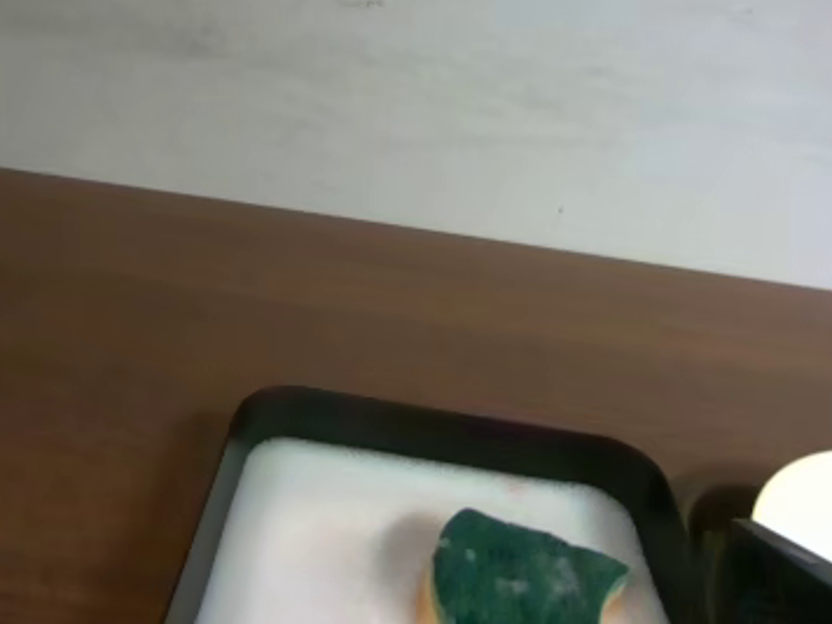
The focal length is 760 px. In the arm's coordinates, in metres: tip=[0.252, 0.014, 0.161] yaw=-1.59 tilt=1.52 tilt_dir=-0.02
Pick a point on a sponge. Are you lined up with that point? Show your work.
Sponge: pixel (531, 613)
Going straight down, the gripper lands: below the image
Gap right in the image ≈ 0.084 m
Gap up in the image ≈ 0.111 m
Image right, in the arm's axes = (cos(yaw), sin(yaw)) = (cos(-1.59), sin(-1.59)) = (-0.019, -1.000)
Image up, in the arm's axes = (-sin(yaw), cos(yaw)) = (1.000, -0.019)
Move = gap right × image right + gap up × image up = 0.084 × (-0.019, -1.000) + 0.111 × (1.000, -0.019) = (0.109, -0.086) m
Target = tip + move = (0.252, 0.014) + (0.109, -0.086) = (0.361, -0.072) m
Length of the move = √(0.109² + (-0.086)²) = 0.139 m
Lined up (within 0.02 m)? 0.139 ≥ 0.02, so no
